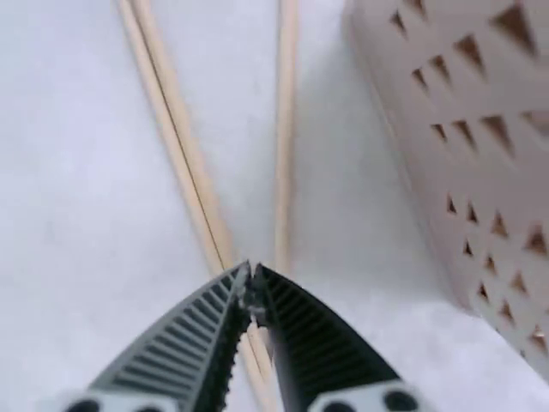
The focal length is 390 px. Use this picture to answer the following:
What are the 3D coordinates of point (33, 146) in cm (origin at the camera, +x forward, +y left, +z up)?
(17.0, 10.6, 2.7)

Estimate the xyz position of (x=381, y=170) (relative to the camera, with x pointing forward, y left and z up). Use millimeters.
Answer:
(162, -44, 15)

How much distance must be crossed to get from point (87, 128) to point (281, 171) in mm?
85

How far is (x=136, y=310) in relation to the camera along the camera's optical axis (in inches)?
6.97

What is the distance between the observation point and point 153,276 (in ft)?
0.571

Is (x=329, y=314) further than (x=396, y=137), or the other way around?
(x=396, y=137)

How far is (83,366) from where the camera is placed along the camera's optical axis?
7.24 inches

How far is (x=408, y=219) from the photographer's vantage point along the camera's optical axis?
16.4 cm

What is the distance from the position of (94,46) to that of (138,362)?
5.26 inches

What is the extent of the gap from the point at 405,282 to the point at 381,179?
0.046 metres

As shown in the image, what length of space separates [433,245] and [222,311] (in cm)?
10.1

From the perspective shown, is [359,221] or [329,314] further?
[359,221]

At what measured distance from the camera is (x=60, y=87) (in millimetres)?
165

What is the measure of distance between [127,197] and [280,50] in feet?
0.296

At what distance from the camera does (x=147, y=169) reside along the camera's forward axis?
167 mm

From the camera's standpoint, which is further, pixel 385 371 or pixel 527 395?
pixel 527 395

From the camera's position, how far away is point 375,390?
0.076 metres

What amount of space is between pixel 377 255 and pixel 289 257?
0.038 metres

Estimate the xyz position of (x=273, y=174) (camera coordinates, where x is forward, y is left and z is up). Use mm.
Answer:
(164, 1, 14)

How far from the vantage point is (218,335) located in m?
0.096

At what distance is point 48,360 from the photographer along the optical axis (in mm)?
185
